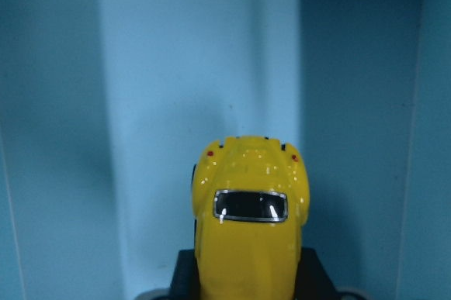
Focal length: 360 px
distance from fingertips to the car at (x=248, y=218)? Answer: Roughly 4.0 cm.
